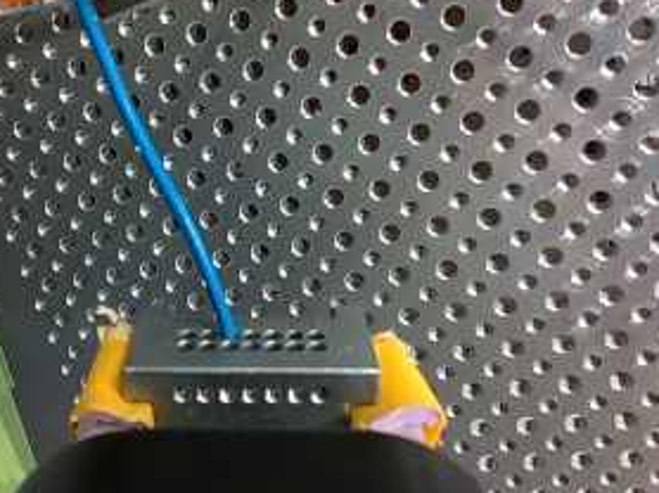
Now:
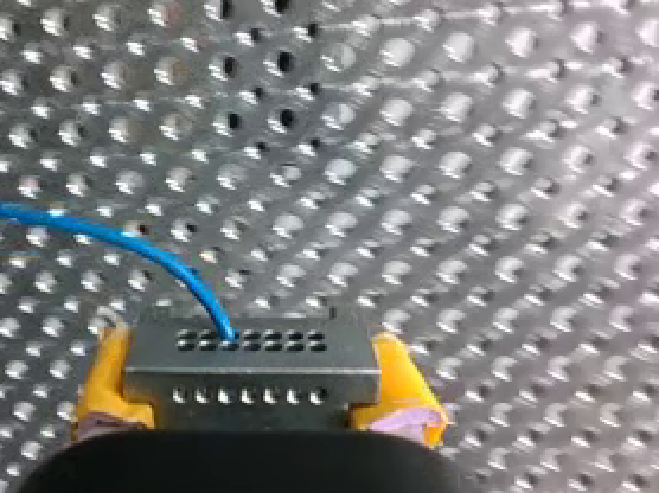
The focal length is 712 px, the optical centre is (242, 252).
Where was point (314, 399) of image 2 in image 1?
moved
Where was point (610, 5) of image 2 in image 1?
out of view
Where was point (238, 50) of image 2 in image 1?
out of view
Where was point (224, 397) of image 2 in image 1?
moved
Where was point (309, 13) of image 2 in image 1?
out of view
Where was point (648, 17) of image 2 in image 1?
out of view
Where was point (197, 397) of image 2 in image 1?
moved
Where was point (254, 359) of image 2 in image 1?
moved
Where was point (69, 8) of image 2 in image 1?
out of view
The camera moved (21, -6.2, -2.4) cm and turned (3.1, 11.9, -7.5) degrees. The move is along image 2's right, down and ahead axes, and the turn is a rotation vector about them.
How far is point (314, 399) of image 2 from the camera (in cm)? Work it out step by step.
Same point in image 1: it moved, so can't triangulate
Estimated depth ≈ 11.4 cm
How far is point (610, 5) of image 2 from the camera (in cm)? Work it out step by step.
Same point in image 1: out of view, so can't triangulate
Estimated depth ≈ 22.9 cm
